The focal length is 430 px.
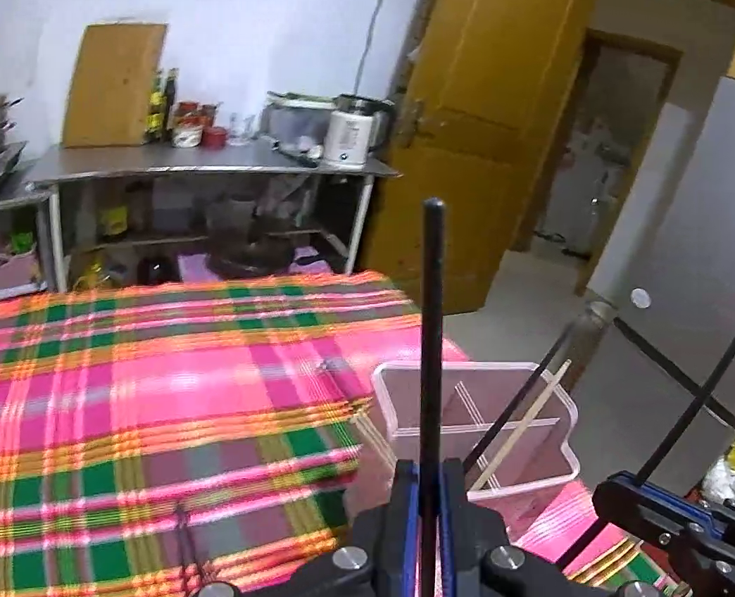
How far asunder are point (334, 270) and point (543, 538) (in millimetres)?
1387

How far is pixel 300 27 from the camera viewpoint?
4.660ft

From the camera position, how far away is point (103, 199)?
1.266m

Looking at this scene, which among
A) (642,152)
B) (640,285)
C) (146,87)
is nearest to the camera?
(640,285)

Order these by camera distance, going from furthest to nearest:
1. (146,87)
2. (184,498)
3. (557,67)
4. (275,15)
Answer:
(557,67) > (275,15) > (146,87) > (184,498)

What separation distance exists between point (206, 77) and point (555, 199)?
3.037m

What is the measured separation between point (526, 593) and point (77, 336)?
1.823 ft

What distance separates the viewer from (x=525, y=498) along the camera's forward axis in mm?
265

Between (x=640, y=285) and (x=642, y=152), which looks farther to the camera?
(x=642, y=152)

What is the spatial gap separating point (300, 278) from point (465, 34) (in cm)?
125.1

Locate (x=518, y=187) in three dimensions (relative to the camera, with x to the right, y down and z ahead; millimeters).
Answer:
(706, -551, 1952)

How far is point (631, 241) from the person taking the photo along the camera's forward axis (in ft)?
8.373

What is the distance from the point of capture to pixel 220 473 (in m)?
0.340

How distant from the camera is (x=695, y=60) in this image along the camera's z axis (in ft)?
6.211

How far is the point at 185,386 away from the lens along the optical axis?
1.366ft

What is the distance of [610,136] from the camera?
3.359 m

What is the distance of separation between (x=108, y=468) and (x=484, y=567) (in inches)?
14.21

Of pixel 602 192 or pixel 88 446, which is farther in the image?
pixel 602 192

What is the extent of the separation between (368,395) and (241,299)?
24.4cm

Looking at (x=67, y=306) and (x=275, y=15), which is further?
(x=275, y=15)

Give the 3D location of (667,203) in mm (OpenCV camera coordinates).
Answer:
(1900, -692, 2278)

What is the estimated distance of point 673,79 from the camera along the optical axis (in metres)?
2.072

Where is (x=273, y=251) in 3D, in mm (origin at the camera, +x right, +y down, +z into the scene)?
(-319, -162, 1446)
